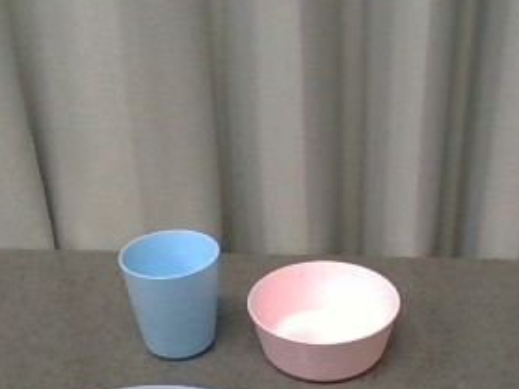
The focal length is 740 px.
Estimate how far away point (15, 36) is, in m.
0.663
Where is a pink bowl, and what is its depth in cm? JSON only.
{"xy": [326, 315], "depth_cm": 63.5}
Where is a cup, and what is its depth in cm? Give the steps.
Position in the image: (172, 335)
Edges: (169, 231), (169, 358)
Apparent size = 358 − 231 = 127 px
Real size ≈ 10.4 cm
Distance from the camera = focal length × real size ÷ apparent size = 740 × 10.4 ÷ 127 = 60.6 cm
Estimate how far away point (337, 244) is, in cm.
76.1
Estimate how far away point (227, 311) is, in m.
0.656
